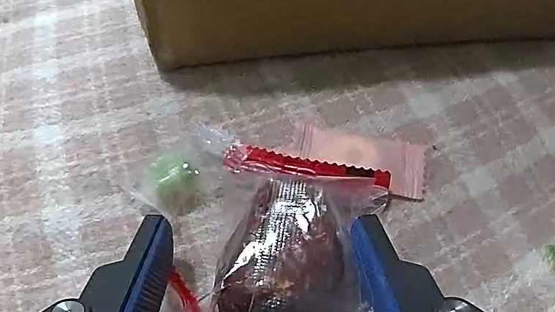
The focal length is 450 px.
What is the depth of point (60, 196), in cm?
14.6
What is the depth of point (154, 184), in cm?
15.1
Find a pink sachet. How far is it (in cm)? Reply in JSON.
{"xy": [316, 142], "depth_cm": 15.9}
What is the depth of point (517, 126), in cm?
16.9
